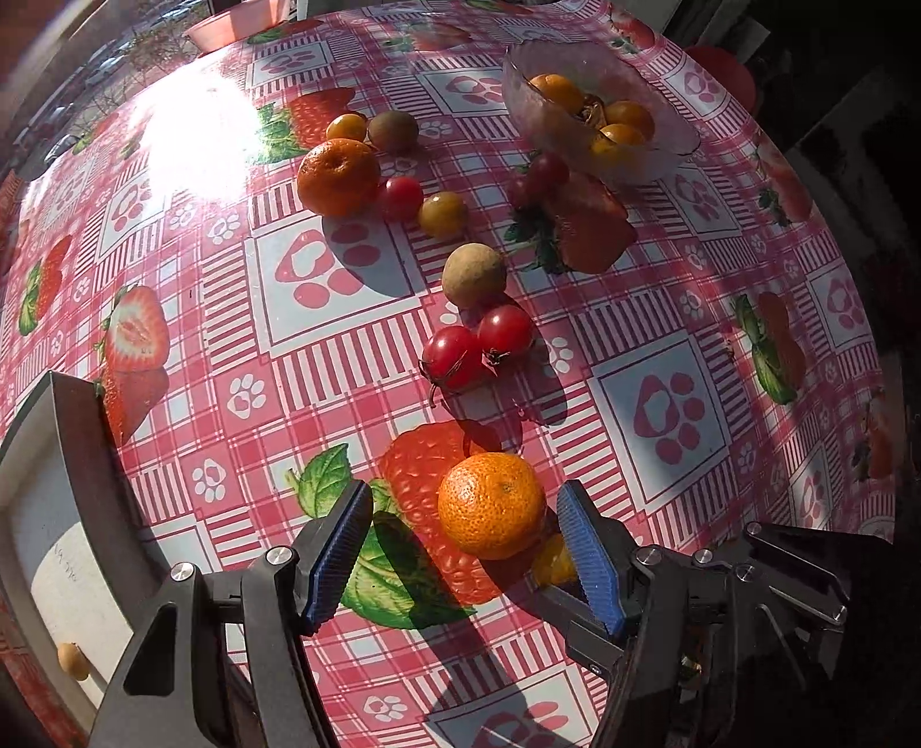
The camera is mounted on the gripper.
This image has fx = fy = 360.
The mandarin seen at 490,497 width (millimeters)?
~34mm.
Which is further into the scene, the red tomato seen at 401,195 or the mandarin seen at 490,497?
The red tomato.
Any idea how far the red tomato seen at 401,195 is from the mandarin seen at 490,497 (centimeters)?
~12.5cm.
